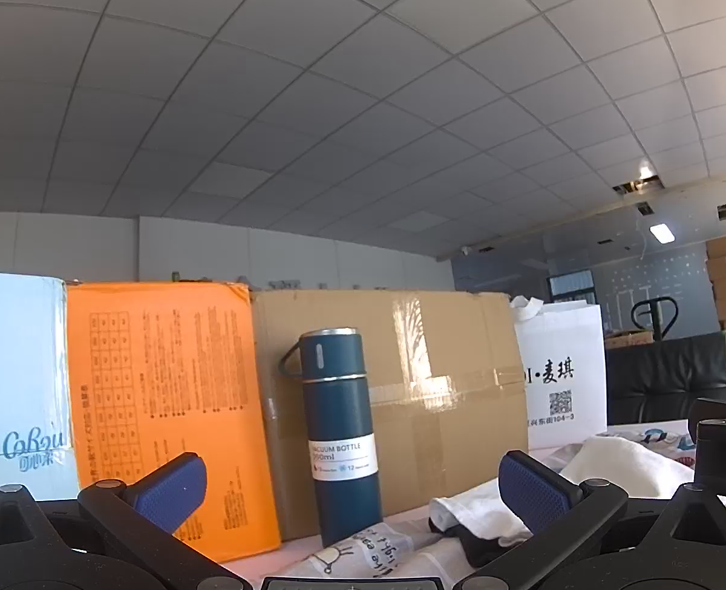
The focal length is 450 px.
> What's the range from the camera to point (309, 156)?
about 3.35 metres
> Locate a blue bottle and estimate the distance from the camera (meters). Write 'can't see it' for anything that's not in the picture.
(337, 434), 0.40 metres
